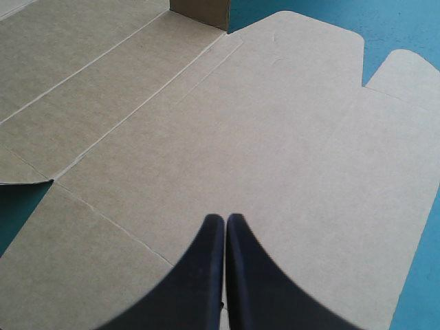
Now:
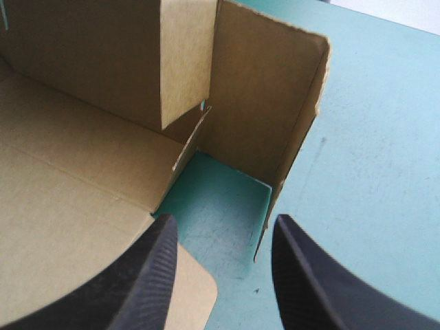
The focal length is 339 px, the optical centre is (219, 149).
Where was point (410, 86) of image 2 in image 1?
out of view
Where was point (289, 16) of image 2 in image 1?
out of view
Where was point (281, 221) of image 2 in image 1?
on the gripper
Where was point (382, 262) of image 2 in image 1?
out of view
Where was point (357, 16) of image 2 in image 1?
out of view
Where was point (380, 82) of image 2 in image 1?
out of view
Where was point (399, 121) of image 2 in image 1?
out of view
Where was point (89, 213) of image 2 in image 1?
[147, 143]
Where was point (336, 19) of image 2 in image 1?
out of view
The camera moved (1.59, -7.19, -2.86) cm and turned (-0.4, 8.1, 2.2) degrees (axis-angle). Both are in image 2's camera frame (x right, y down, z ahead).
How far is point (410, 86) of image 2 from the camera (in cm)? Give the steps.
Match in image 1: out of view, so can't triangulate
Depth by eye ≈ 53.0 cm
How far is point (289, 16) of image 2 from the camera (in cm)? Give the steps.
Match in image 1: out of view, so can't triangulate
Depth by eye ≈ 61.9 cm
